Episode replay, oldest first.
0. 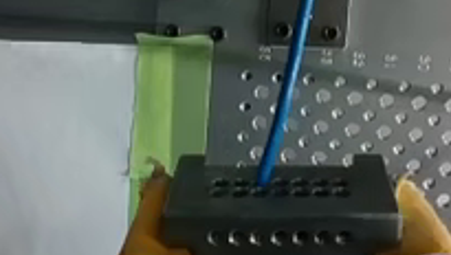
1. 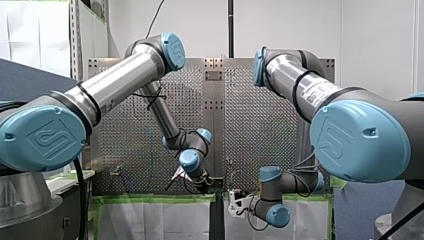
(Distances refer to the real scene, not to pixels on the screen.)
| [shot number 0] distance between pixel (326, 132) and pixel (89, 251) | 18 centimetres |
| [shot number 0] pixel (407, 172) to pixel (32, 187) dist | 25 centimetres |
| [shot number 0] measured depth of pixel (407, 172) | 41 centimetres |
